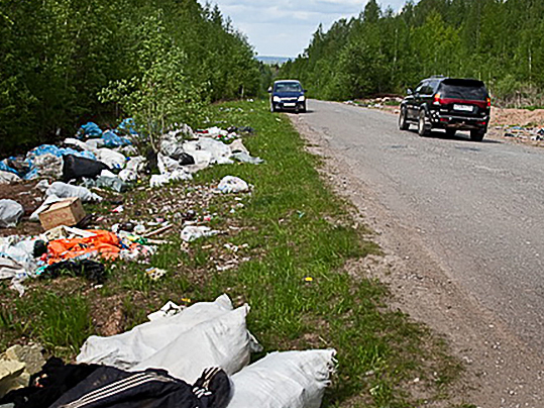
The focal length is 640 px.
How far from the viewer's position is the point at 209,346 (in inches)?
157

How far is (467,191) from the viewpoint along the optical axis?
10570mm

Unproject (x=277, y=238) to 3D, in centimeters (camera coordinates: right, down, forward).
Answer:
(6, 42, 770)

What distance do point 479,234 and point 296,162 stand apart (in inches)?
254

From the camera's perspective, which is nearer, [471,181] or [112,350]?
[112,350]

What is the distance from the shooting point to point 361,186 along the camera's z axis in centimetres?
1124

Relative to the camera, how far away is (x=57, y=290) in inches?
240

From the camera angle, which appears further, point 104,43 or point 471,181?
point 104,43

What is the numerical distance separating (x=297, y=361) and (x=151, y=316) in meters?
1.56

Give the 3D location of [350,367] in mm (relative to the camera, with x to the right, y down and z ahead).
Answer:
(540, 1120, 4391)

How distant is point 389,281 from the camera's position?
6.15 metres

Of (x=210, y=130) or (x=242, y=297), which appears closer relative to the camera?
(x=242, y=297)

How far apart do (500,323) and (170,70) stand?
1129 centimetres

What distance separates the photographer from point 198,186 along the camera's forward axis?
11.4 m

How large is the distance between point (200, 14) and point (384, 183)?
54.9m

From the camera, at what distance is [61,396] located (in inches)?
138

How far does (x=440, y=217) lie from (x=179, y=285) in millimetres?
4149

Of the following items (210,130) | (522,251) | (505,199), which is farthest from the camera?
(210,130)

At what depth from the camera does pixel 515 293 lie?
574 centimetres

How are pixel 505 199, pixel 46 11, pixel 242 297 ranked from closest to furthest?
pixel 242 297, pixel 505 199, pixel 46 11

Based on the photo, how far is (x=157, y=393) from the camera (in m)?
3.30

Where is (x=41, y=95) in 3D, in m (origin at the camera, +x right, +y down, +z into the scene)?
(-5.87, -2.76, 16.42)

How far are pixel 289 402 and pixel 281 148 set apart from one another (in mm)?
13152
